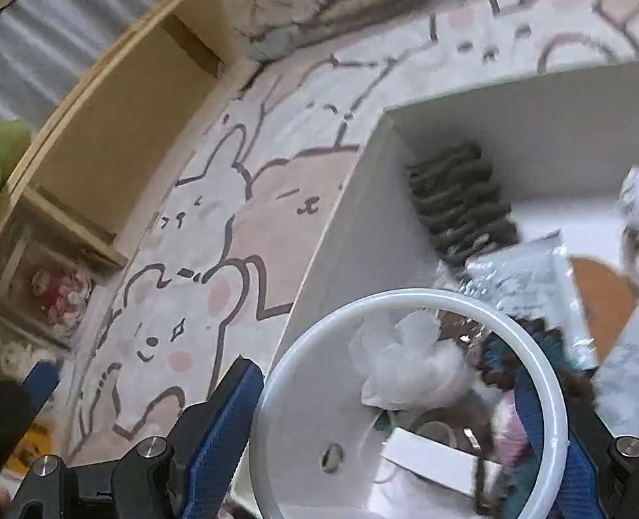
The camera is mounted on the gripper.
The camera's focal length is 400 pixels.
How much distance separates the camera from the white box located at (603, 122) in inches? Round it.
Answer: 7
I want to know how far the point at (50, 144) is from the camera. In inches, please. Round it.
Answer: 23
Seen from the camera, which is farther off, the point at (269, 267) or the point at (401, 106)?
Answer: point at (269, 267)
Give me the range from the camera to the point at (214, 440). In inches, please. Round it.
Answer: 3
